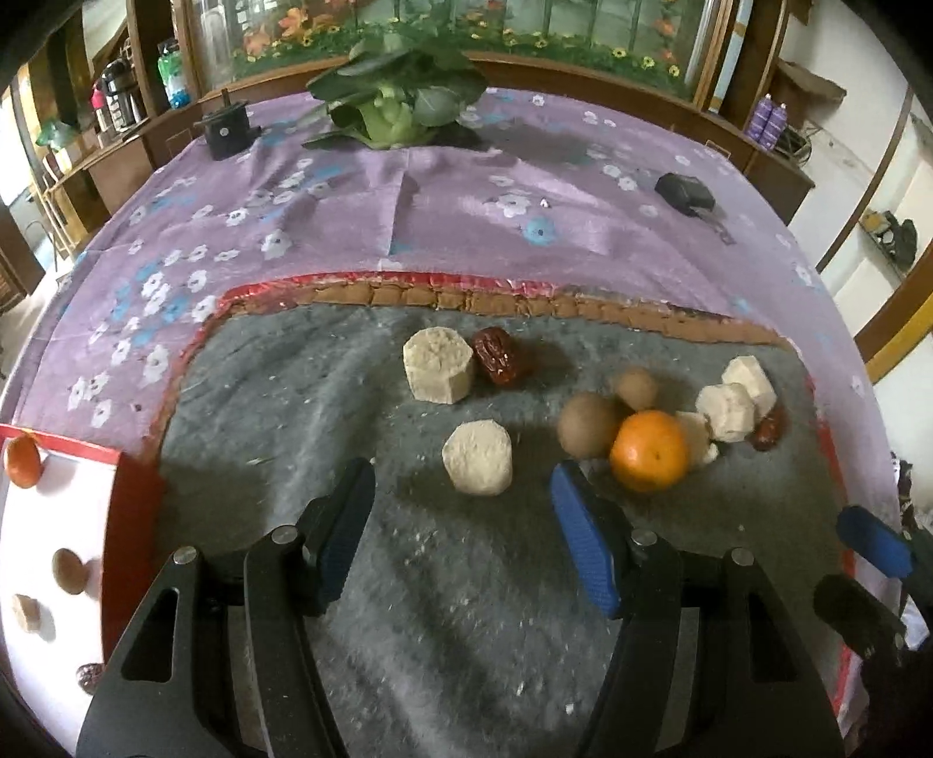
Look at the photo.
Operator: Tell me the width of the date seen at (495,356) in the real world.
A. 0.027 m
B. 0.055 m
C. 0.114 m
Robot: A
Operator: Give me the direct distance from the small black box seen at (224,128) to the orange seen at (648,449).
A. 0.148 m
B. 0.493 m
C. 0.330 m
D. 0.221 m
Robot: B
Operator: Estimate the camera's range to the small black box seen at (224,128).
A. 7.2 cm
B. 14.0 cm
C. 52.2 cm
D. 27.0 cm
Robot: D
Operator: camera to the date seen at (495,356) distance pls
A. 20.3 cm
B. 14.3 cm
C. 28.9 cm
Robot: B
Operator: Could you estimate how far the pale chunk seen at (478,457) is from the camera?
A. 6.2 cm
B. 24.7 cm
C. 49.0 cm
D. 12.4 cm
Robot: D
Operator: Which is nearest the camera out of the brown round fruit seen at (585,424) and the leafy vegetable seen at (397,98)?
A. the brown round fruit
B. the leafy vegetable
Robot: A
